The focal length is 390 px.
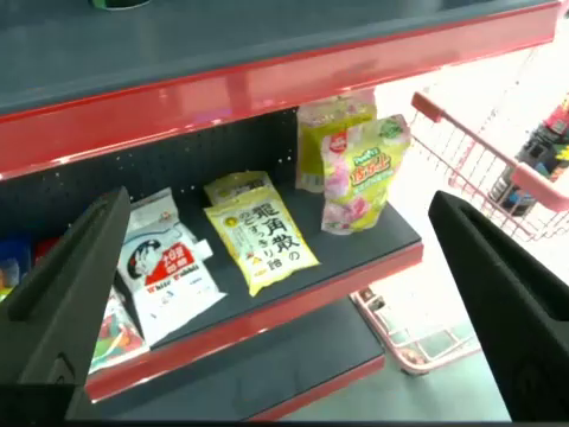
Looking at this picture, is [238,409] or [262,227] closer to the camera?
[262,227]

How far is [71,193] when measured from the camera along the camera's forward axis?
64.4cm

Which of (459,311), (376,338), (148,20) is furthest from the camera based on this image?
(459,311)

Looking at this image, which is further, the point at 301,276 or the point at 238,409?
the point at 238,409

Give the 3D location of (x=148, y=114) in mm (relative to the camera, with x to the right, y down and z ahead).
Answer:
(-99, -71, 275)

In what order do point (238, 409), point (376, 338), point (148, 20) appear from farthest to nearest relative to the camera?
1. point (376, 338)
2. point (238, 409)
3. point (148, 20)

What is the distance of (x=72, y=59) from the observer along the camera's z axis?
287 millimetres

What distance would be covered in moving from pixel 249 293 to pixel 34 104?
0.45 meters

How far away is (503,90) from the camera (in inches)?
31.97

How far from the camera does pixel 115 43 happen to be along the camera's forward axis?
0.31 meters

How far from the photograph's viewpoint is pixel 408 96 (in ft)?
2.53

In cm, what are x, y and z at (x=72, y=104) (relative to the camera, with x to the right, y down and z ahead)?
(-14.4, -7.4, 25.3)

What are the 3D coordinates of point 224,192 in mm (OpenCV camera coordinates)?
(-120, -39, 753)

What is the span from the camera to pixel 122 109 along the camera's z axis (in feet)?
0.87

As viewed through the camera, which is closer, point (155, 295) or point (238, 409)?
point (155, 295)

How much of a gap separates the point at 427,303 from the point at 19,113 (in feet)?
4.00

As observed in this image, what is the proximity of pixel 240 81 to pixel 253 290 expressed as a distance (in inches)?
15.62

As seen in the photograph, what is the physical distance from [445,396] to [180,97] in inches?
42.76

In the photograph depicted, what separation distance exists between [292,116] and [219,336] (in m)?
0.43

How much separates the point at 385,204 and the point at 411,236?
9.0 cm

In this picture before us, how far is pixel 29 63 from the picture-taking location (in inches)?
11.12

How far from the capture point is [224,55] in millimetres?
293

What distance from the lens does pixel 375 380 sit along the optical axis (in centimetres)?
105.9
